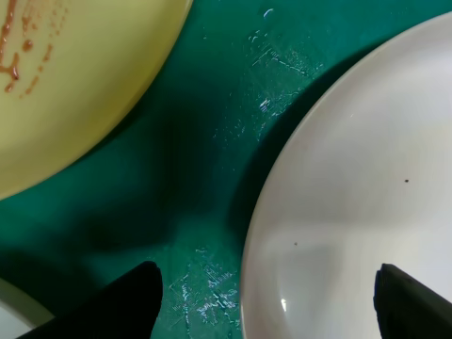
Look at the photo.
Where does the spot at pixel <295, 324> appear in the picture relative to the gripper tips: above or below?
Below
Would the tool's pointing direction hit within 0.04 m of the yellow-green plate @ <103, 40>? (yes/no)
No
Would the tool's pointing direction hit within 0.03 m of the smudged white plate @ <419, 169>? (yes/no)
No
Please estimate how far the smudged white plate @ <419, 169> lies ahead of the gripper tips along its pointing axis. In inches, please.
1.5 in
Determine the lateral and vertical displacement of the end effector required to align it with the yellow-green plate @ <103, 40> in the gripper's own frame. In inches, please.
Left 1.9 in; up 2.6 in
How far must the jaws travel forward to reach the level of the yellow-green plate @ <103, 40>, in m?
0.027 m
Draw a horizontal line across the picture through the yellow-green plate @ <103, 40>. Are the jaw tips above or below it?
Below
